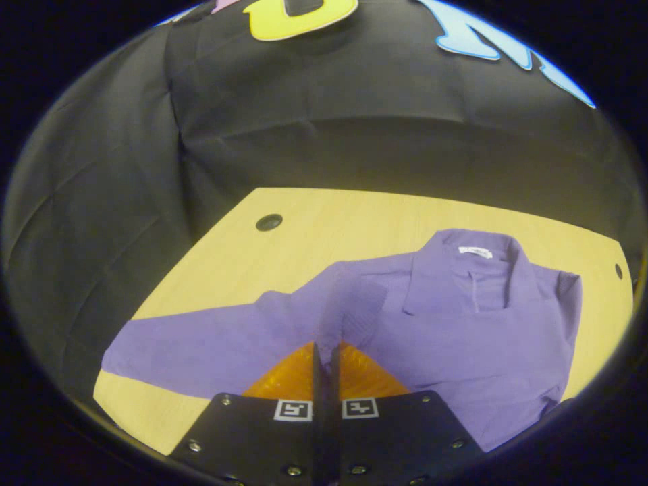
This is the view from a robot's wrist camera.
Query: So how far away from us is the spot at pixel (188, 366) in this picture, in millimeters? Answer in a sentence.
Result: The distance from the camera to the spot at pixel (188, 366) is 169 millimeters.
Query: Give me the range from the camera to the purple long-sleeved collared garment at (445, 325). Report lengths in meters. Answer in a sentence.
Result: The purple long-sleeved collared garment at (445, 325) lies at roughly 0.184 meters from the camera.
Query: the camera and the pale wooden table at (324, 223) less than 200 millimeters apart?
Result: No.
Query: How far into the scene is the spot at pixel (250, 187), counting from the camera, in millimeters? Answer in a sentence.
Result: From where the picture was taken, the spot at pixel (250, 187) is about 557 millimeters away.
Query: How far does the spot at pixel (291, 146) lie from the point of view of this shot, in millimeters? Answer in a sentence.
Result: In camera coordinates, the spot at pixel (291, 146) has a depth of 426 millimeters.
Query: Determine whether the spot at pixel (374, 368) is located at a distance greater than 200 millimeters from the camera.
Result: No.
